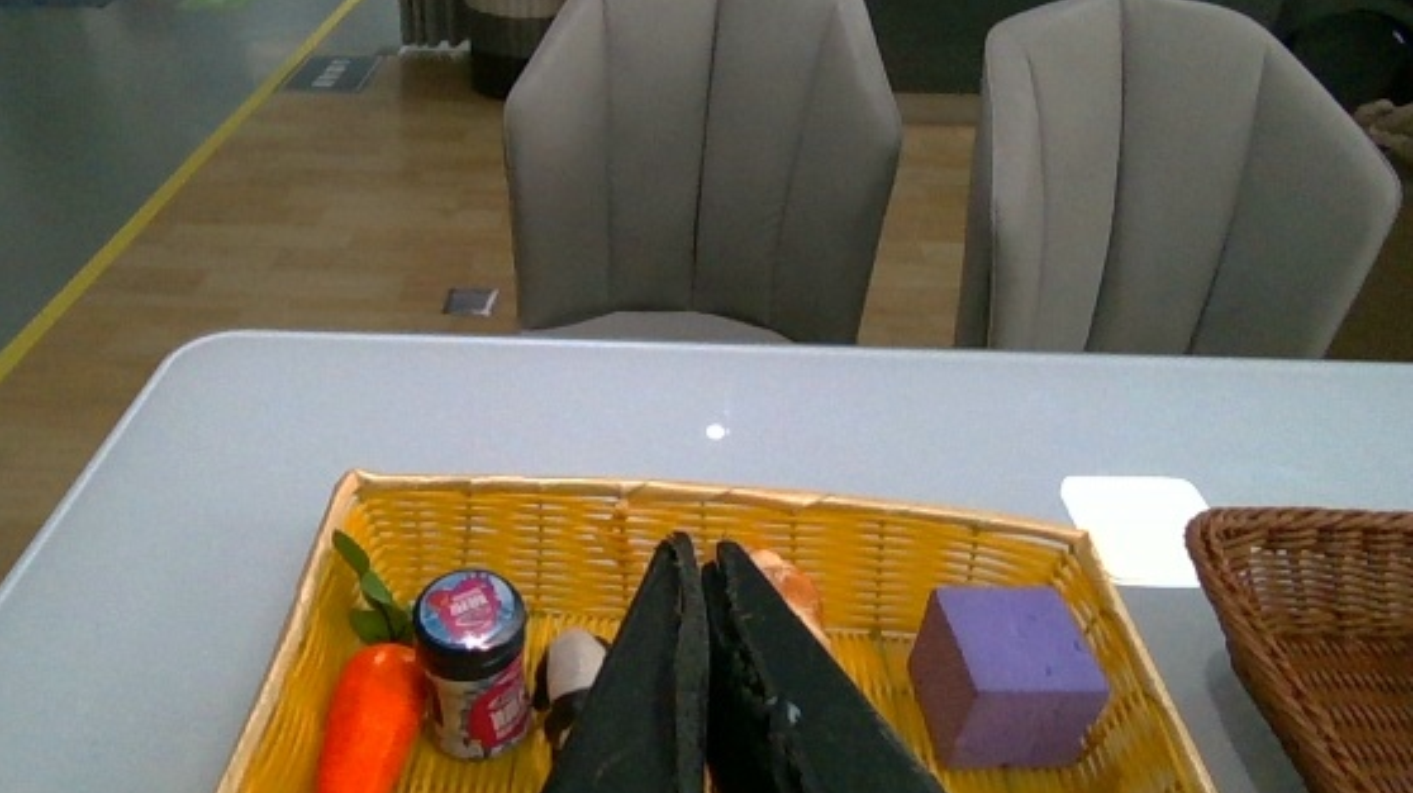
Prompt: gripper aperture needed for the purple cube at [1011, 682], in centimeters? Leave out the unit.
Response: 8.6

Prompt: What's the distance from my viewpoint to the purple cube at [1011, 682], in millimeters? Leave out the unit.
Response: 422

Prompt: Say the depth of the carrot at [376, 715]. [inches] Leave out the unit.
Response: 16.8

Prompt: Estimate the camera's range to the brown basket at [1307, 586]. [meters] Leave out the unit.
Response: 0.516

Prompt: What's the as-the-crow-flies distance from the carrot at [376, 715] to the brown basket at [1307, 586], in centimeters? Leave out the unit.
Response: 47.0

